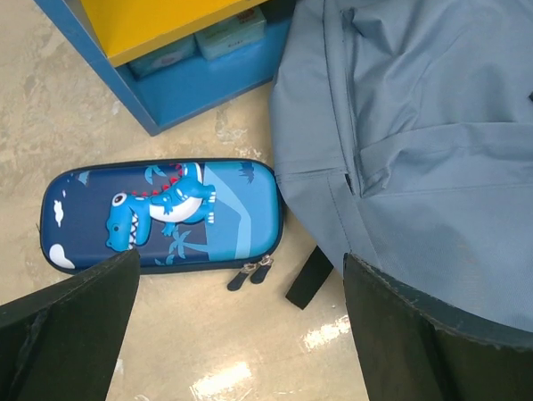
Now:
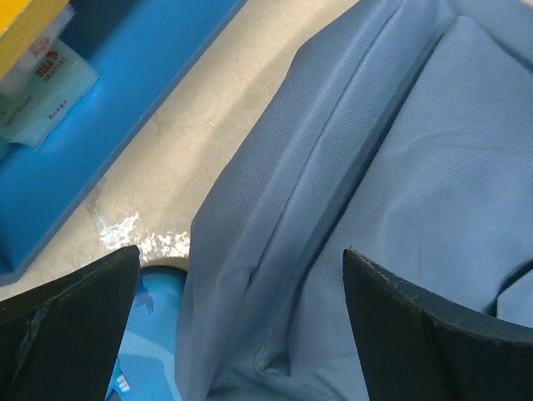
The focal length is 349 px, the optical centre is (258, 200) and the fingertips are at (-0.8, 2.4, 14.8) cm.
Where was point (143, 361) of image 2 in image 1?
[229, 210]
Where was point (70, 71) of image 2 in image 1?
[254, 25]
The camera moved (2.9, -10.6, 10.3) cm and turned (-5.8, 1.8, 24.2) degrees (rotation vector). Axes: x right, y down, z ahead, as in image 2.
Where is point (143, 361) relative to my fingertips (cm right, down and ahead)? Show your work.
Same point in image 1: (229, 210)
Lens distortion: small
Without the rotation = (229, 210) rotated by (5.8, -1.8, -24.2) degrees = (218, 189)
Disparity in y = 189 - 361 = -172 px
Pixels from centre = 189 - 200 = -11 px
Depth = (focal length × move down - pixels from centre × move ahead) / disparity = (349 × (-10.6) - (-11) × 10.3) / (-172) = (-3699.4 - (-113.3)) / (-172) = -3586.1 / (-172) = 20.8 cm
Right of the camera = (x - centre x) × depth / focal length = (143 - 258) × 20.8 / 349 = -6.9 cm
Down from the camera = (y - centre y) × depth / focal length = (361 - 200) × 20.8 / 349 = 9.6 cm
Offset = (right, down, depth) - fingertips = (-6.9, 9.6, 20.8) - (-0.8, 2.4, 14.8) = (-6.1, 7.2, 6.0) cm
If I closed now, would that point be between the fingertips? no
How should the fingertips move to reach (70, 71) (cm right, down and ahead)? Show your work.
Same point in image 1: (254, 25)
Lens distortion: small
Without the rotation = (254, 25) rotated by (5.8, -1.8, -24.2) degrees = (159, -1)
Disparity in x = 159 - 70 = 89 px
Pixels from centre = 159 - 258 = -99 px
Depth = (focal length × move right - pixels from centre × move ahead) / disparity = (349 × 2.9 - (-99) × 10.3) / 89 = (1012.1 - (-1019.7)) / 89 = 2031.8 / 89 = 22.8 cm
Right of the camera ≈ -12.5 cm
Down from the camera ≈ -8.5 cm
Offset = (right, down, depth) - fingertips = (-12.5, -8.5, 22.8) - (-0.8, 2.4, 14.8) = (-11.7, -10.9, 8.0) cm
If I closed now, would that point be between the fingertips? no
